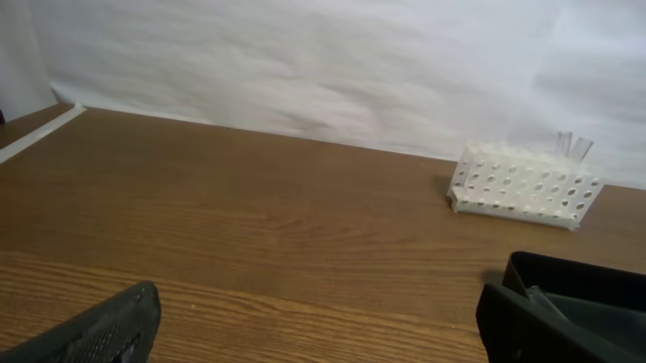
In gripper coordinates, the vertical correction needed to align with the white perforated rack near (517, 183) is 5.0 in down.
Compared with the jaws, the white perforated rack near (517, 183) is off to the right.
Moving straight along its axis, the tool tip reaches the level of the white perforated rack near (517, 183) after 13.6 in.
